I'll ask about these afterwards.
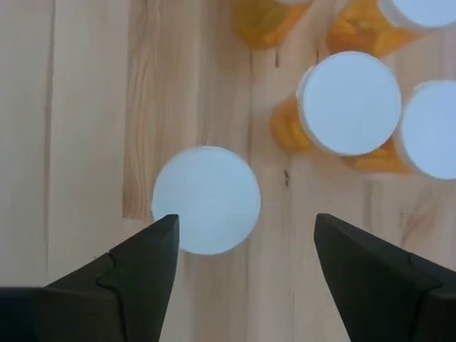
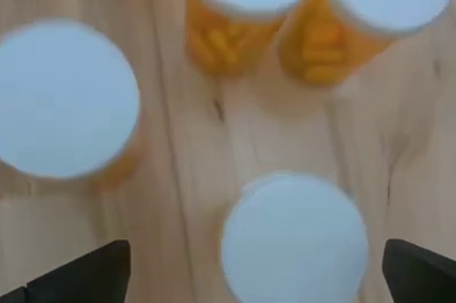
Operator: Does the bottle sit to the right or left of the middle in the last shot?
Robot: right
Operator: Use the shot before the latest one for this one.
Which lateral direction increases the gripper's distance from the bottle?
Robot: left
